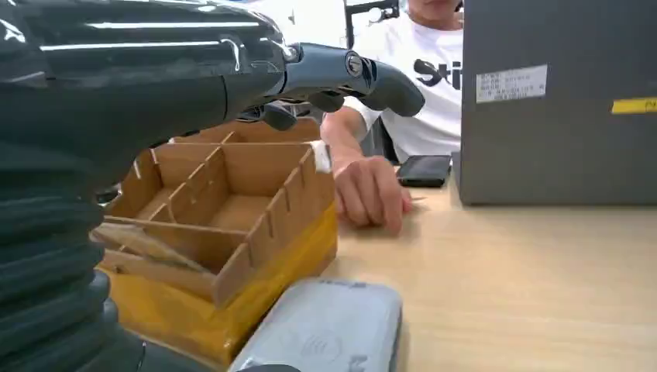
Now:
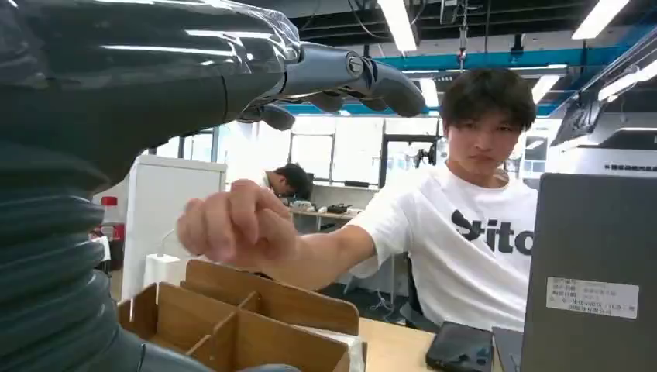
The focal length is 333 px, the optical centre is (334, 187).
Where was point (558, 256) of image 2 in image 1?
[483, 54]
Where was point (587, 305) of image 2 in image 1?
[508, 93]
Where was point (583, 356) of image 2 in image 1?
[507, 135]
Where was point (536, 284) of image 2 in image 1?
[468, 84]
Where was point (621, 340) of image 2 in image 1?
[534, 115]
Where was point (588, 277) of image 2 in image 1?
[508, 67]
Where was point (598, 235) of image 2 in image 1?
[515, 28]
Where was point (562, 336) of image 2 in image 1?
[490, 124]
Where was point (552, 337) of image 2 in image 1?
[484, 126]
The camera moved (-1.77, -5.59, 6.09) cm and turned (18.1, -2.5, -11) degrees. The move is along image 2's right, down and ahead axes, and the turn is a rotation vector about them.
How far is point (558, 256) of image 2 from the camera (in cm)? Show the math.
In image 1: (483, 54)
Lens distortion: small
With the camera's turn undone = (483, 54) rotated by (-18.1, 2.5, 11) degrees = (504, 194)
Parallax in y = 194 - 256 = -62 px
Pixels from centre = 194 - 187 = 7 px
Depth = (focal length · move down - pixels from centre · move ahead) / parallax = (333 · (-5.59) - 7 · 6.09) / (-62) = (-1861.47 - 42.63) / (-62) = -1904.1 / (-62) = 30.7 cm
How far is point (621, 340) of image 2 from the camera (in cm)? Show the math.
In image 1: (534, 115)
Lens distortion: small
With the camera's turn undone = (534, 115) rotated by (-18.1, 2.5, 11) degrees = (555, 262)
Parallax in y = 262 - 340 = -78 px
Pixels from centre = 262 - 187 = 75 px
Depth = (focal length · move down - pixels from centre · move ahead) / parallax = (333 · (-5.59) - 75 · 6.09) / (-78) = (-1861.47 - 456.75) / (-78) = -2318.22 / (-78) = 29.7 cm
